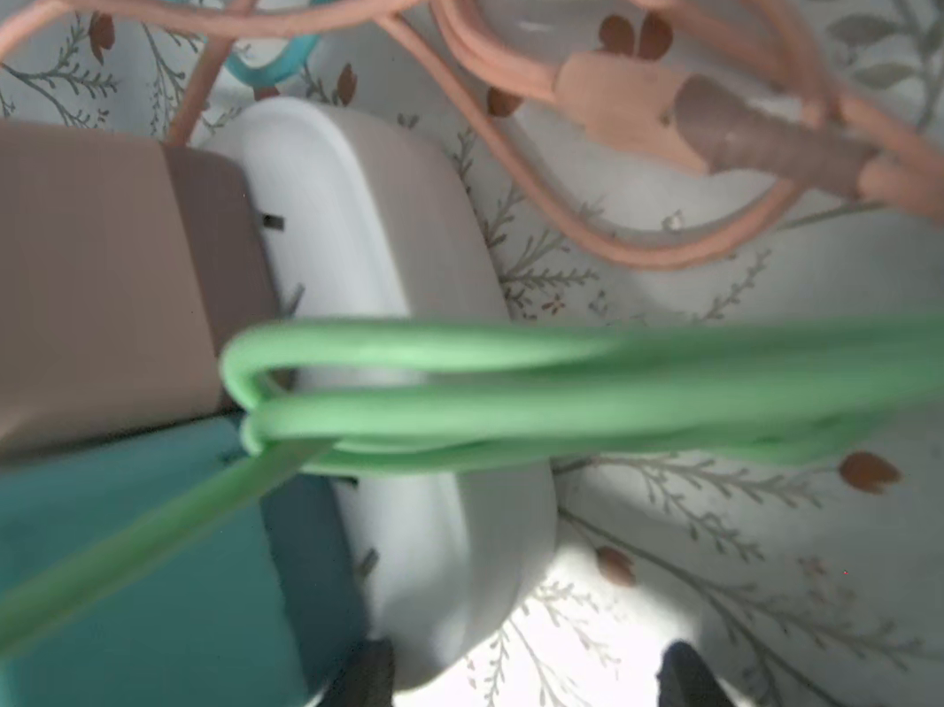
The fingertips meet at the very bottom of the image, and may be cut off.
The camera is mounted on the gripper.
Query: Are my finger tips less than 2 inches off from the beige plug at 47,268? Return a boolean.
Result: false
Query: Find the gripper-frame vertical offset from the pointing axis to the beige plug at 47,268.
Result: 2.4 inches up
